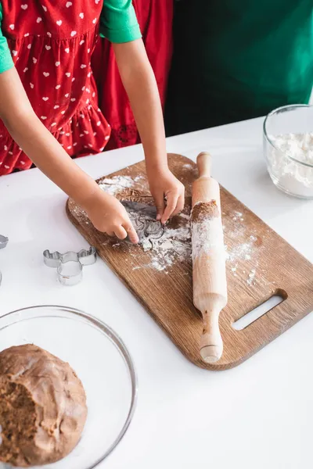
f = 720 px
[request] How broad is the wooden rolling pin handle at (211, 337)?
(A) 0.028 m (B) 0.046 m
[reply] (A)
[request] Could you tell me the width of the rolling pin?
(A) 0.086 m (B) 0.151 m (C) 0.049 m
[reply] (C)
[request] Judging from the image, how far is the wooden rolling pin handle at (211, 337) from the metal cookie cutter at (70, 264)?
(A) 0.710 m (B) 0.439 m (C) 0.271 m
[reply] (C)
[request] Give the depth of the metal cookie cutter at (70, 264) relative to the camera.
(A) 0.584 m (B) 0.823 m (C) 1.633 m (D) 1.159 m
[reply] (D)
